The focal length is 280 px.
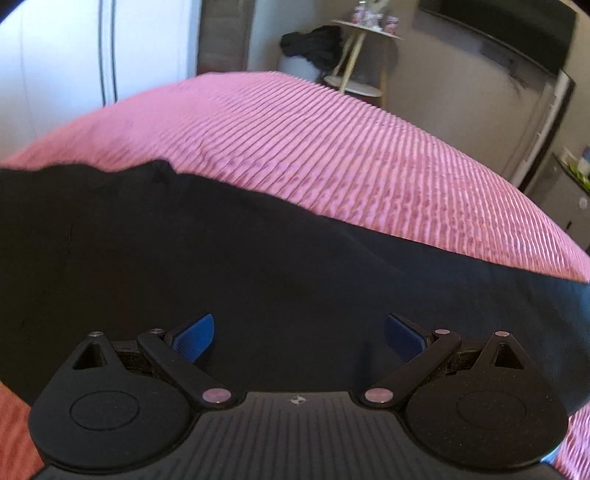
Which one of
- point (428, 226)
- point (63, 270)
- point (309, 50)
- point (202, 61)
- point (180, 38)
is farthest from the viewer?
point (202, 61)

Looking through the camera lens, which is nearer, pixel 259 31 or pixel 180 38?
pixel 180 38

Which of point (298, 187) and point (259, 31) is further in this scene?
point (259, 31)

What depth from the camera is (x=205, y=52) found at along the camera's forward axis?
245.0 centimetres

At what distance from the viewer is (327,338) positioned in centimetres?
18.2

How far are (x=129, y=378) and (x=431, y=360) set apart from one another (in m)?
0.090

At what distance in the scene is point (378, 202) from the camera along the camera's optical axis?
294 millimetres

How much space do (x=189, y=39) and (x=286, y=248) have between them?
1.557 meters

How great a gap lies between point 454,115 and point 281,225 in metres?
1.836

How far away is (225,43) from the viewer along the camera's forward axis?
2.258 m

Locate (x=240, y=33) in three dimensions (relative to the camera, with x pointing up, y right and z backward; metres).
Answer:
(2.219, -0.604, -2.107)

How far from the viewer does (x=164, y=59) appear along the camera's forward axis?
3.452ft

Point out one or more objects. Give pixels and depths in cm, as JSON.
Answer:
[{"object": "pink ribbed bedspread", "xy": [332, 148], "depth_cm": 36.3}, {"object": "black pants", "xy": [221, 251], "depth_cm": 21.8}, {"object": "small round side table", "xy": [351, 62], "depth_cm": 133.9}, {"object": "dark garment", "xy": [306, 41], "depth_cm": 152.2}]

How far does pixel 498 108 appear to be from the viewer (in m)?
1.232

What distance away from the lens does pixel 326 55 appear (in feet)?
5.009

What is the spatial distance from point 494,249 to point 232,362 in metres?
0.303

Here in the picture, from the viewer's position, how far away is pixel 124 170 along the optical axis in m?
0.262

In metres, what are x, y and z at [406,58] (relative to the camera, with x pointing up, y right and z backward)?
(1.336, 0.730, -1.453)
